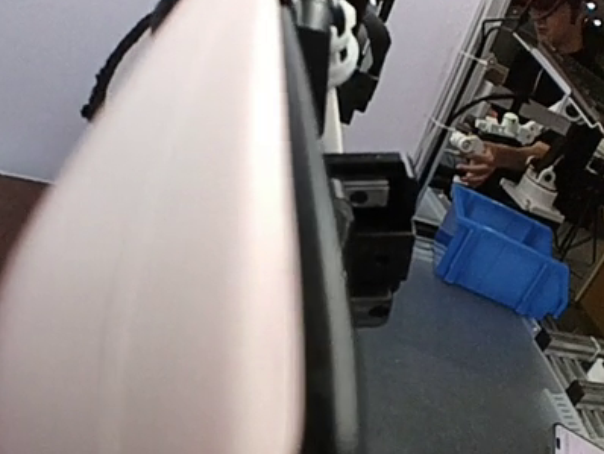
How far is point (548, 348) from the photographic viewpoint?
713 millimetres

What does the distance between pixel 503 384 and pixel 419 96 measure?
430 millimetres

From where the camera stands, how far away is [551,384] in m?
0.646

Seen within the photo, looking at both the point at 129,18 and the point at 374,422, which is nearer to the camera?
the point at 374,422

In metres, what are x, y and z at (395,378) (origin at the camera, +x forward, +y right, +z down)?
(0.556, 0.108, 0.170)

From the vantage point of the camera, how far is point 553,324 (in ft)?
2.490

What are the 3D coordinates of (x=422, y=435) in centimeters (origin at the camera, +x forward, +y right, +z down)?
(49.1, 12.8, 21.3)

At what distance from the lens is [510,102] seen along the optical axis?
75.1 centimetres

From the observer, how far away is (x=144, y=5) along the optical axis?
636 millimetres

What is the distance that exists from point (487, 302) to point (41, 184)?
70.6 centimetres

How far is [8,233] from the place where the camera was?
1.806 feet

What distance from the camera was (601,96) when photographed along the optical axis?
2.216 feet

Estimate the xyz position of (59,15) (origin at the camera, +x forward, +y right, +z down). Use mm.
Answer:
(622, -331, -304)

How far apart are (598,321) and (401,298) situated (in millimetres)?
2696

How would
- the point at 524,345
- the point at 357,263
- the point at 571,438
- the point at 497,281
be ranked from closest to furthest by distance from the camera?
the point at 357,263 → the point at 571,438 → the point at 524,345 → the point at 497,281

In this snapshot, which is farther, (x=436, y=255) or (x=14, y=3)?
(x=436, y=255)

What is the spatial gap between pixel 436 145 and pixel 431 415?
0.421m

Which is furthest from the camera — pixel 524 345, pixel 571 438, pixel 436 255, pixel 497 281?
pixel 436 255

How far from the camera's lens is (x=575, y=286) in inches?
121.57

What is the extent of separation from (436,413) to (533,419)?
0.154 meters

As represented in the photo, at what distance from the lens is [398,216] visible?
17.5 centimetres

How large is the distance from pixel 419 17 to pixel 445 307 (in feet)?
1.386

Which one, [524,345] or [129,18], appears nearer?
[129,18]
